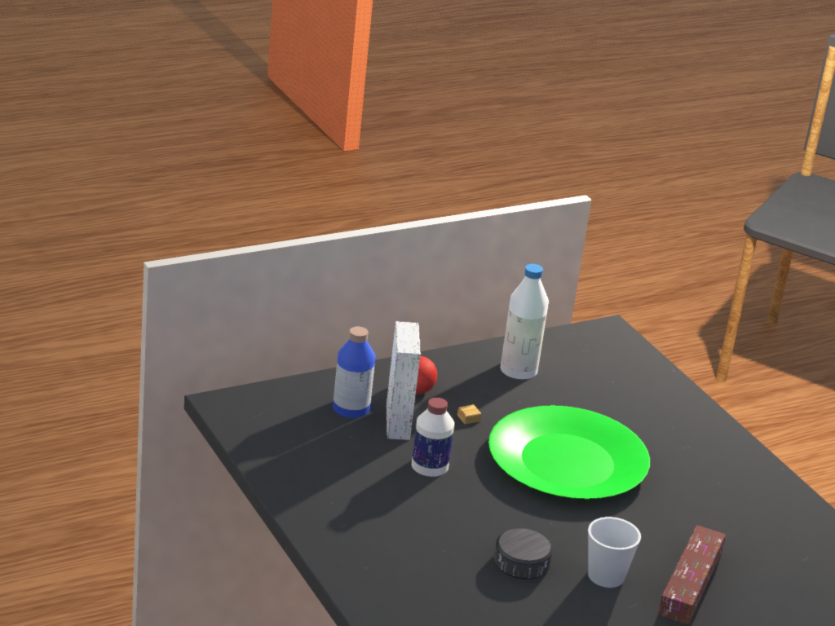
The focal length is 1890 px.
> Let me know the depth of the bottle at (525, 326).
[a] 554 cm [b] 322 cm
b
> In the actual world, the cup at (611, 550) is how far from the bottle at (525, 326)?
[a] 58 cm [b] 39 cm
a
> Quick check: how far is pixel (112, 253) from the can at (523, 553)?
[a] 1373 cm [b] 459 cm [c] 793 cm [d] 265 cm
d
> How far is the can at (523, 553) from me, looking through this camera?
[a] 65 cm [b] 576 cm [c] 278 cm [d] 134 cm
c
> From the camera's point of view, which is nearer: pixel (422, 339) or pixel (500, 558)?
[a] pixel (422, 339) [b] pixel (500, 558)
b
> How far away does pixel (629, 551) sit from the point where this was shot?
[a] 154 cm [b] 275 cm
b
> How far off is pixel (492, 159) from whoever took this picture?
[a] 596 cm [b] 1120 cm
a
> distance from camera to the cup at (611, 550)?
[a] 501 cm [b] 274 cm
b
